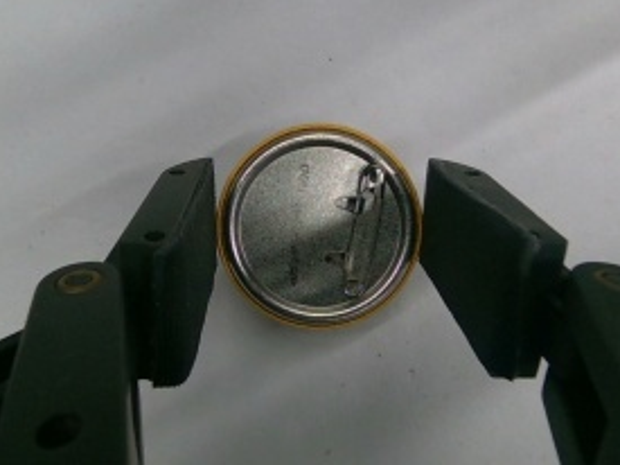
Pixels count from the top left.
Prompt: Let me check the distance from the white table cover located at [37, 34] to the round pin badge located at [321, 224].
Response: Approximately 89 mm.

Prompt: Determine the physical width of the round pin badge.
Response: Somewhere near 42 mm.

